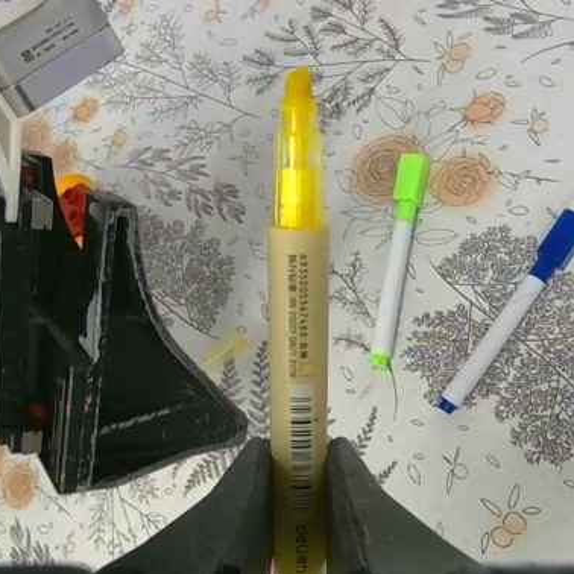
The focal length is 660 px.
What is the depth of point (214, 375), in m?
0.358
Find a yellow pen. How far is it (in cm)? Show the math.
Pixel: (298, 228)
Opposite edges: (271, 339), (327, 339)
Size in the image = 327 - 271 = 56 px
Actual size ~ 1.0 cm
Distance = focal length * actual size / size in the image = 660 * 1.0 / 56 = 11.8 cm
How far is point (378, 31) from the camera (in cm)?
36.4
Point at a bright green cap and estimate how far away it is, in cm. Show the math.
Pixel: (415, 163)
Opposite edges: (404, 221), (416, 154)
Size in the image = sqrt((416 - 404)**2 + (221 - 154)**2) = 68 px
Actual size ~ 3.4 cm
Distance = focal length * actual size / size in the image = 660 * 3.4 / 68 = 33.0 cm
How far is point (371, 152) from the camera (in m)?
0.348
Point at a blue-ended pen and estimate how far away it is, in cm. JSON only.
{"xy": [562, 242], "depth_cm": 28.5}
